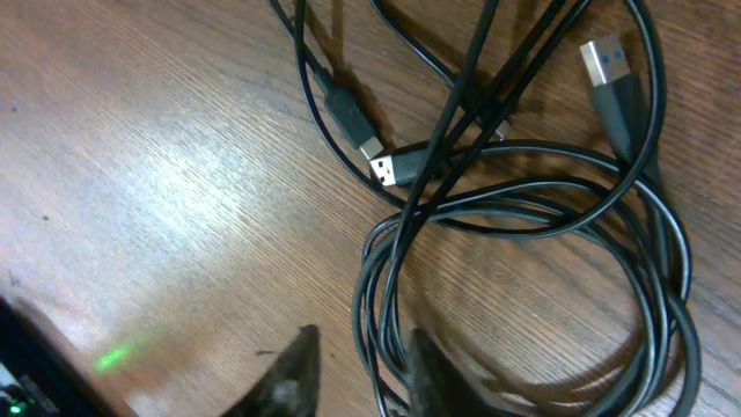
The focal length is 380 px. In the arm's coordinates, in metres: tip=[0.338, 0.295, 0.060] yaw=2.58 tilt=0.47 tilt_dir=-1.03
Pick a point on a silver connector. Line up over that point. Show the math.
Silver connector: pixel (603, 53)
Where the gripper would land: (436, 260)
Error right in the image ≈ 0.050 m
Error up in the image ≈ 0.076 m
Image right, in the arm's axes = (cos(yaw), sin(yaw)) = (cos(2.58), sin(2.58)) = (-0.846, 0.533)
Image up, in the arm's axes = (-sin(yaw), cos(yaw)) = (-0.533, -0.846)
Move = error right × image right + error up × image up = 0.050 × (-0.846, 0.533) + 0.076 × (-0.533, -0.846) = (-0.083, -0.038) m
Target = tip + move = (0.338, 0.295) + (-0.083, -0.038) = (0.255, 0.257) m
Distance to move = √((-0.083)² + (-0.038)²) = 0.091 m
Lined up to begin with (within 0.02 m)? 0.091 ≥ 0.02, so no
